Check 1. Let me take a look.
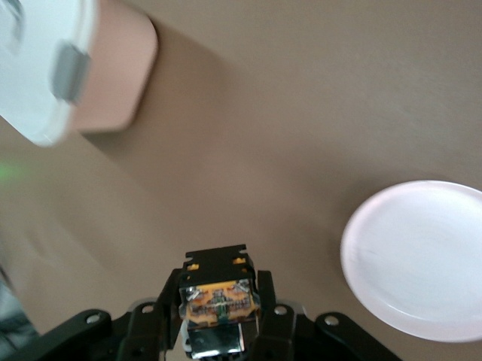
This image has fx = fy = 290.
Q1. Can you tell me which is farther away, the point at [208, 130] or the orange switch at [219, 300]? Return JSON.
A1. {"estimate": "point at [208, 130]"}

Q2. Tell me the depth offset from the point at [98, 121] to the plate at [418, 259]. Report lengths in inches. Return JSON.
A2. {"estimate_in": -3.0}

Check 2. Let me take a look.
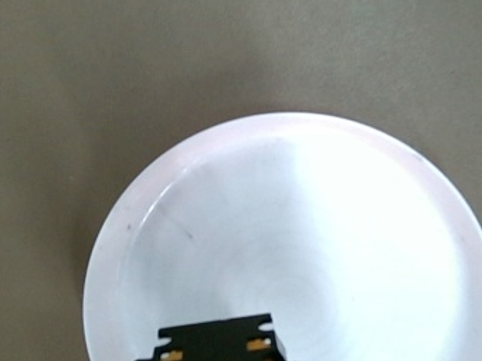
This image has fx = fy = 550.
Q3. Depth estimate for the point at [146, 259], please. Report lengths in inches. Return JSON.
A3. {"estimate_in": 10.0}

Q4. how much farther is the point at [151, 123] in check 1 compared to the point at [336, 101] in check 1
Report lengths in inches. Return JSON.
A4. {"estimate_in": 5.1}

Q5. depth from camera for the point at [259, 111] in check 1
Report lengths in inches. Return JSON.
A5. {"estimate_in": 15.9}

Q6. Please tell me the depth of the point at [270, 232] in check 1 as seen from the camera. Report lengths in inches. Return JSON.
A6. {"estimate_in": 16.6}

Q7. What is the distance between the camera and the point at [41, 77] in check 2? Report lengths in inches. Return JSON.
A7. {"estimate_in": 9.8}

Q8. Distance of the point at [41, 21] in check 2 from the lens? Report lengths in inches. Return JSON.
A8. {"estimate_in": 9.6}

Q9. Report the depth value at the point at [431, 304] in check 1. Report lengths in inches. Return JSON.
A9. {"estimate_in": 13.2}

